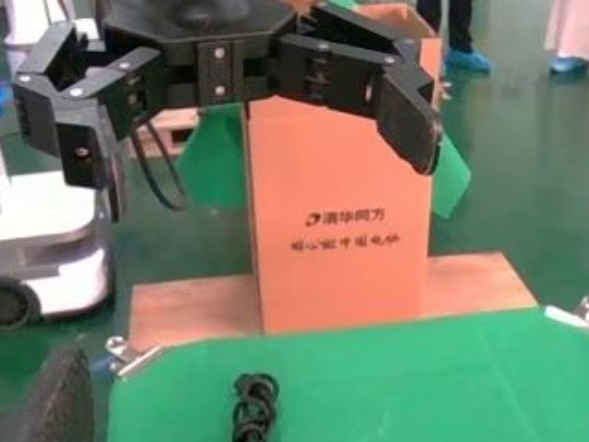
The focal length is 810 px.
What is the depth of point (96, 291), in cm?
154.2
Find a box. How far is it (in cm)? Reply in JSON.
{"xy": [337, 196], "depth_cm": 120.1}
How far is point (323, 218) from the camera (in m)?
1.220
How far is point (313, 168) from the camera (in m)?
1.168
